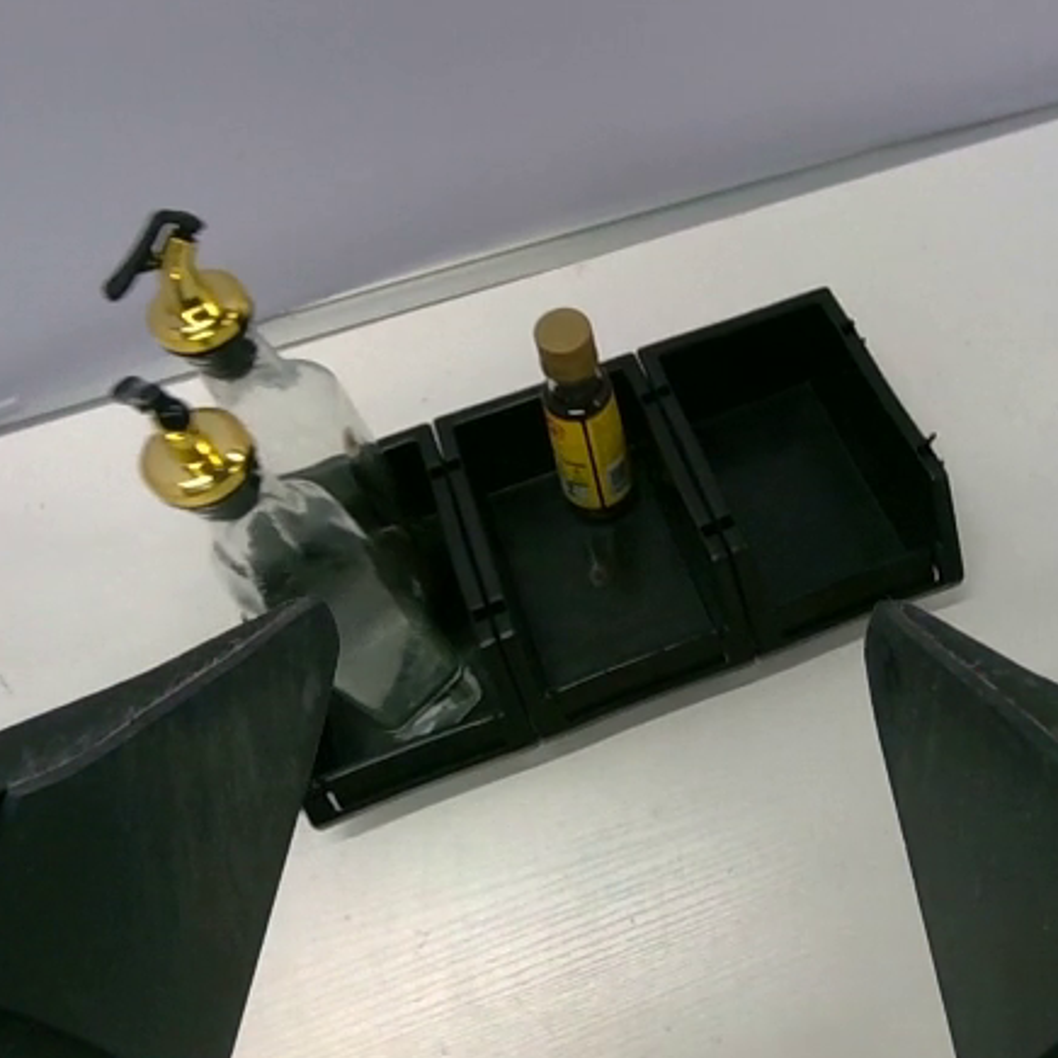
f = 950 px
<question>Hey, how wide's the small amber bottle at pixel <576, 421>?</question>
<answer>3.8 centimeters</answer>
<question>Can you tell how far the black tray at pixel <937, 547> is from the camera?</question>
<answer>50.2 centimeters</answer>
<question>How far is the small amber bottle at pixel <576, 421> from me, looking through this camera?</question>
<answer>49.0 centimeters</answer>
